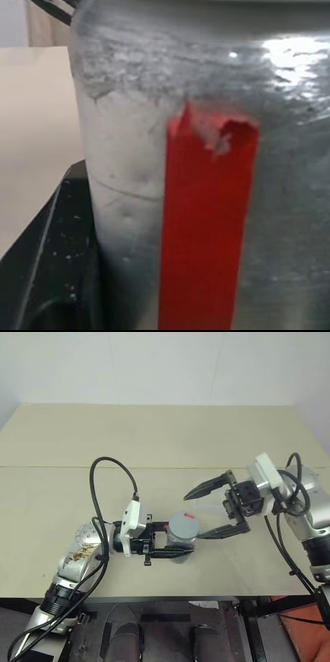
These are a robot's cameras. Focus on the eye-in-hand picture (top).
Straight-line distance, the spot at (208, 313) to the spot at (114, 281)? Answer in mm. approx. 14 mm
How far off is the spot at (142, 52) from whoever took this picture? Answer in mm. approx. 56 mm
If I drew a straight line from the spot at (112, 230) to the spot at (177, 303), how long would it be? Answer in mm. approx. 13 mm
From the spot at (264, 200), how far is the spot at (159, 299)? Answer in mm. approx. 19 mm
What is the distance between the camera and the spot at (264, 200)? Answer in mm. approx. 56 mm
